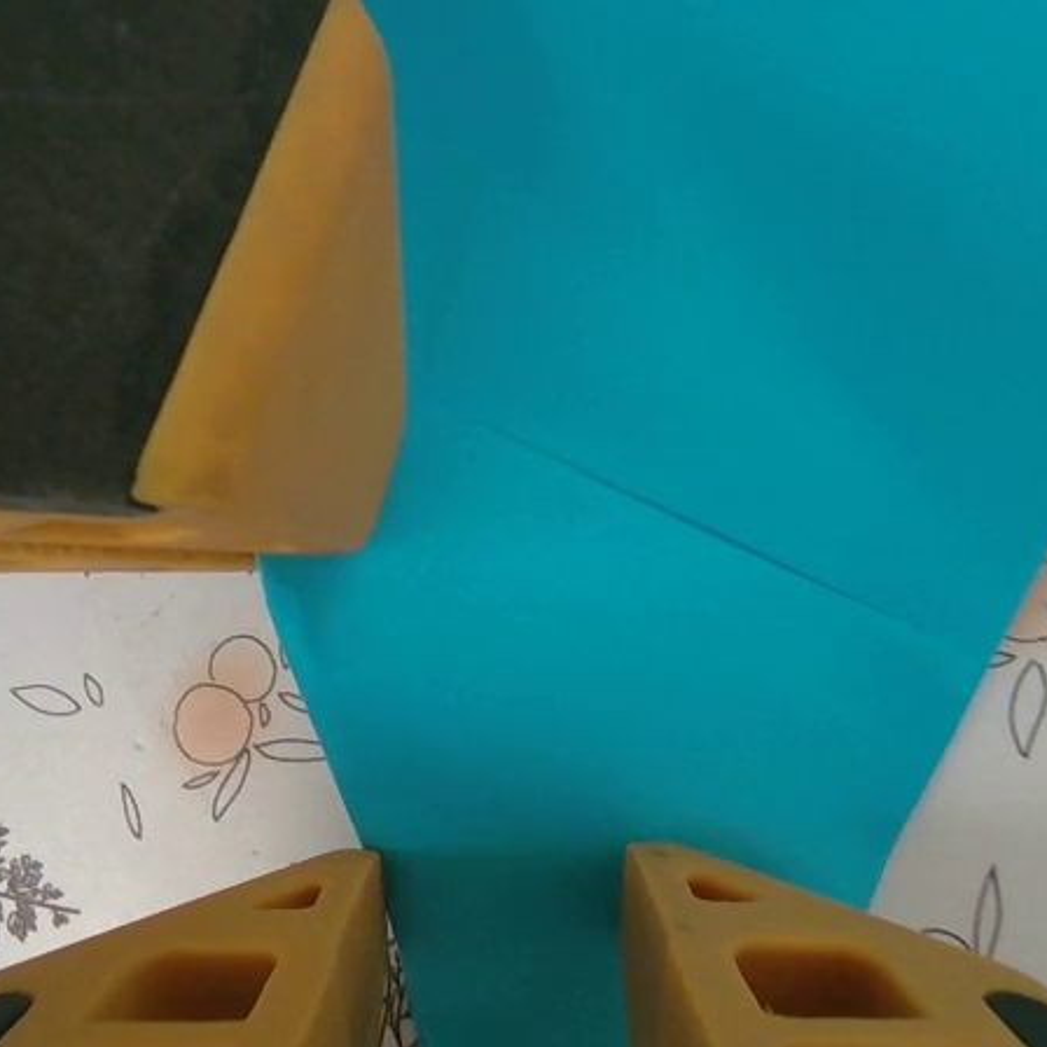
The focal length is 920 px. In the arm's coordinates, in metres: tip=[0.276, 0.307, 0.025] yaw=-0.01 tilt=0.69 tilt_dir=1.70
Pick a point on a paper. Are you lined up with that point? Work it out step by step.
Paper: at (793, 293)
Where the gripper would land if it went straight down: (513, 884)
Offset right in the image ≈ 0.035 m
Offset up in the image ≈ 0.067 m
Image right, in the arm's axes = (cos(yaw), sin(yaw)) = (cos(-0.01), sin(-0.01)) = (1.000, -0.010)
Image up, in the arm's axes = (-sin(yaw), cos(yaw)) = (0.010, 1.000)
Move = offset right × image right + offset up × image up = 0.035 × (1.000, -0.010) + 0.067 × (0.010, 1.000) = (0.036, 0.067) m
Goal = tip + move = (0.276, 0.307) + (0.036, 0.067) = (0.312, 0.374) m
Distance to move = √(0.036² + 0.067²) = 0.076 m
Lined up (within 0.02 m)? 0.076 ≥ 0.02, so no
